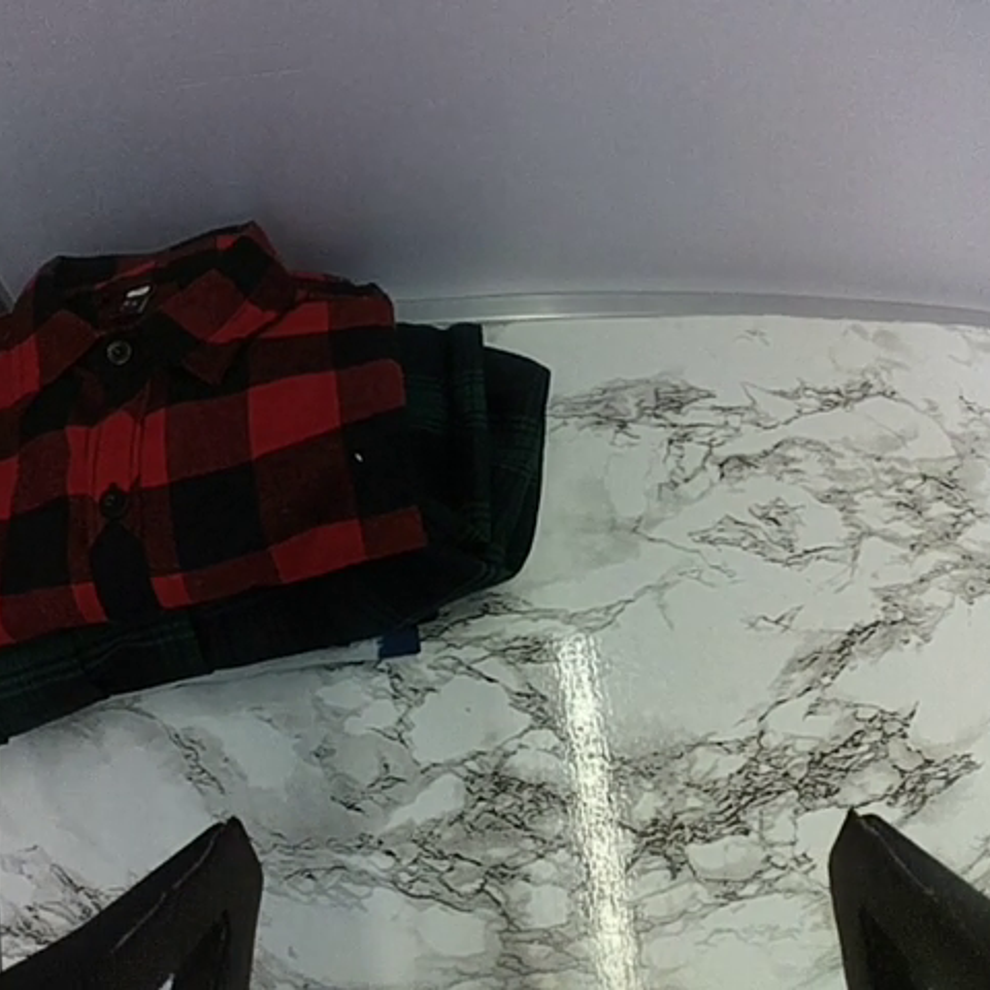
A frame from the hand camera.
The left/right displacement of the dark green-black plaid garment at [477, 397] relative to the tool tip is 3 centimeters to the left.
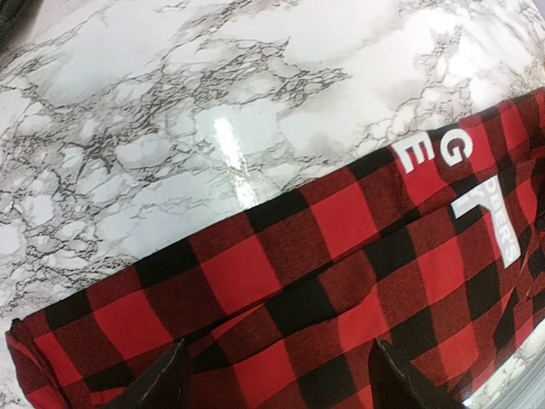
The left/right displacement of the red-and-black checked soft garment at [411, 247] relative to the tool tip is 9 centimeters to the right.
